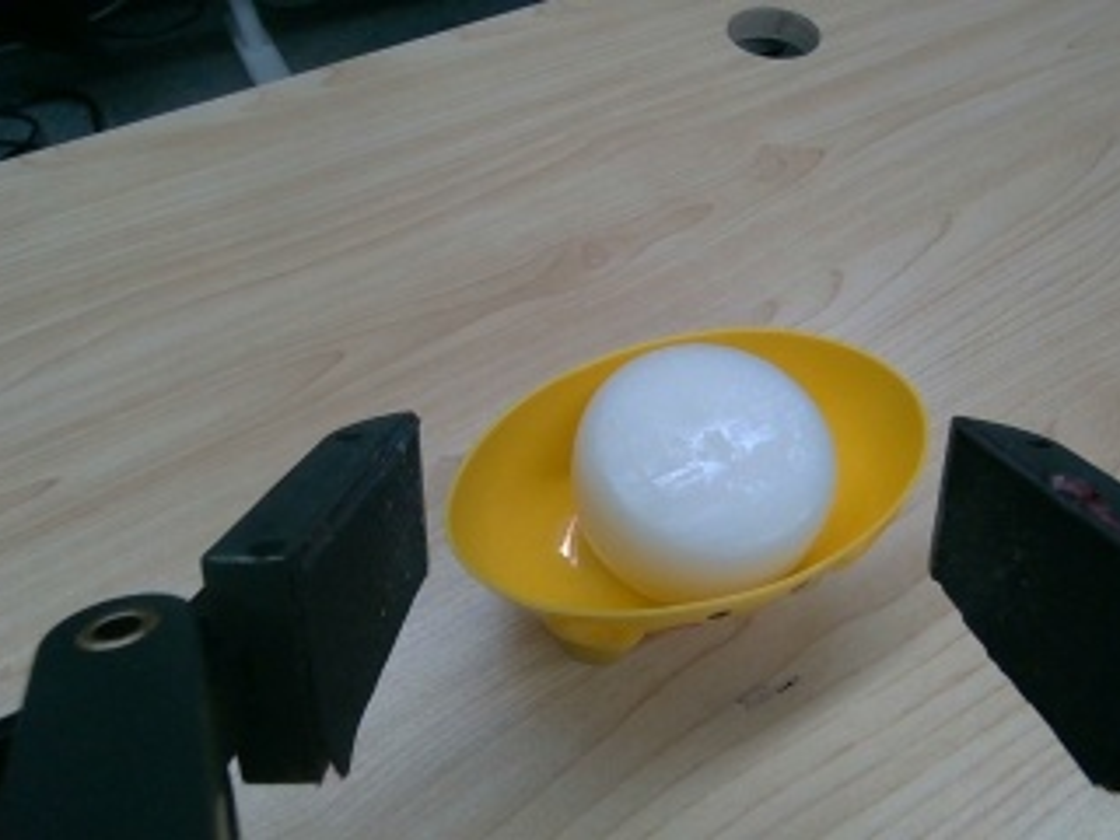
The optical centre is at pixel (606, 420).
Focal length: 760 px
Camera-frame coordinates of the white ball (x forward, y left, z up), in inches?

(7.0, -0.9, -0.4)

